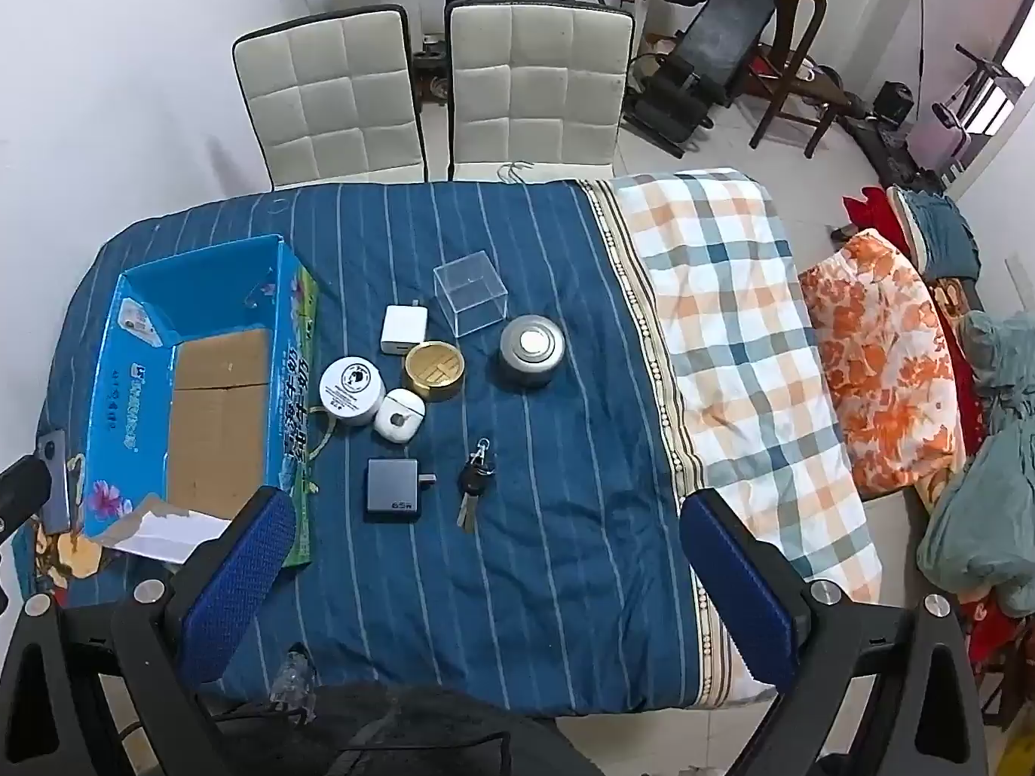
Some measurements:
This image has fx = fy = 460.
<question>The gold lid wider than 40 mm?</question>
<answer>Yes.</answer>
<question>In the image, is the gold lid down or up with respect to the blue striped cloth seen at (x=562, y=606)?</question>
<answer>Up.</answer>
